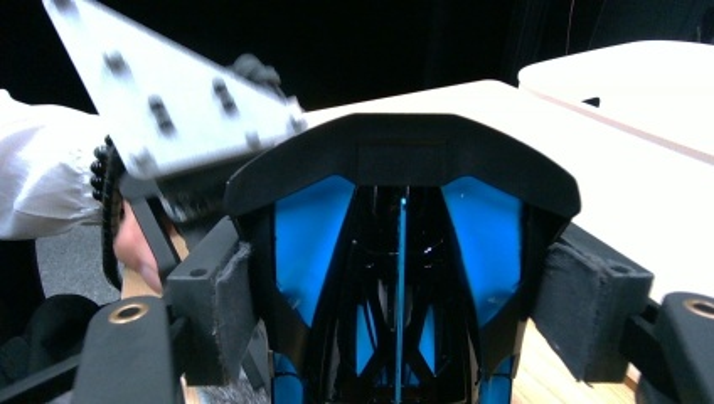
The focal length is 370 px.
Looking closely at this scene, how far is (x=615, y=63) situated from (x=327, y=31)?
51.55 inches

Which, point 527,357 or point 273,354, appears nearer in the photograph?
point 273,354

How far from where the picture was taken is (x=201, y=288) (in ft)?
0.210

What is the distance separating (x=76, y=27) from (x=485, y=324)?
0.143 meters

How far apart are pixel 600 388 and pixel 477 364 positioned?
19.3 centimetres

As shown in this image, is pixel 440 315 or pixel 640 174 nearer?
pixel 440 315

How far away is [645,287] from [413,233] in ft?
0.140

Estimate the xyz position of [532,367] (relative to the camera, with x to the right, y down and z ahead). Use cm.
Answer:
(11.0, 10.3, 22.6)

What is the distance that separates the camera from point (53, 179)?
0.811 ft

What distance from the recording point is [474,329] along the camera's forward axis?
79 millimetres

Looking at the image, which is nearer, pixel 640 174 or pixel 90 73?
pixel 90 73

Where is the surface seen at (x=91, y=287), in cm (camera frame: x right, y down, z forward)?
(-83.3, 26.9, 114.3)

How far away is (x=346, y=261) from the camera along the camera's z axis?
77 millimetres

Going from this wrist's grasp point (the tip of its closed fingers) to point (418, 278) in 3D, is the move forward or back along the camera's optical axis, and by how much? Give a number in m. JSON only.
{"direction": "back", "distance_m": 0.034}

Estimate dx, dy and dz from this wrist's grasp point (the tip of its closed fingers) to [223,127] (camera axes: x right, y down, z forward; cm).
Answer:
(-5.1, -3.0, 0.2)

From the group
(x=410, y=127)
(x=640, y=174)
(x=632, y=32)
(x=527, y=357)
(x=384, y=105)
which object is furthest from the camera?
(x=632, y=32)

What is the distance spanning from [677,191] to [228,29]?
1362mm

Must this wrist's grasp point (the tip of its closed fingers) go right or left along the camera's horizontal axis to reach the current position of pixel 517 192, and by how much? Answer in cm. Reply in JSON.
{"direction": "right", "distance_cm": 2.2}

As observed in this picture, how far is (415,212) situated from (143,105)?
8.9 centimetres

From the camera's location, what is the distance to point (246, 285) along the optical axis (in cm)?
7.6

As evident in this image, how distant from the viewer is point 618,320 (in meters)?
0.067

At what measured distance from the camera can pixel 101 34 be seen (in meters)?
0.112

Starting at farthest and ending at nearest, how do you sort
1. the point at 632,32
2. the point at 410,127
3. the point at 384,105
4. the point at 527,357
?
the point at 632,32 → the point at 384,105 → the point at 527,357 → the point at 410,127

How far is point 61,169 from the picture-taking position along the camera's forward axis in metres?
0.246

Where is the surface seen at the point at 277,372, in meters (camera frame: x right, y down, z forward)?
(-0.018, 0.038, 0.081)

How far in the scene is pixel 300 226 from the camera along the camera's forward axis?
0.245 ft

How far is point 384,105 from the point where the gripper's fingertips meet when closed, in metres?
0.480
